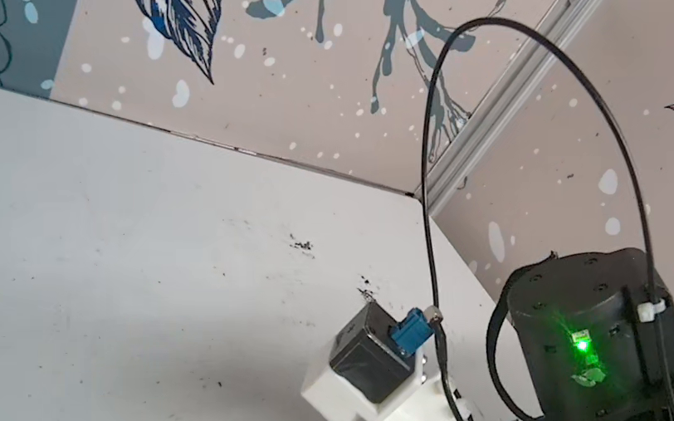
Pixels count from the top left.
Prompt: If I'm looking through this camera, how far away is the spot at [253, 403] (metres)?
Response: 0.419 metres

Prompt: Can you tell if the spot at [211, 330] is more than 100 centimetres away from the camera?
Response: No

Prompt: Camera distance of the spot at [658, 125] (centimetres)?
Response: 72.5 centimetres

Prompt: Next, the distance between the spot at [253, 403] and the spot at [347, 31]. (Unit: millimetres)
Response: 454 millimetres

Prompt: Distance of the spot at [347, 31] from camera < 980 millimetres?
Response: Yes

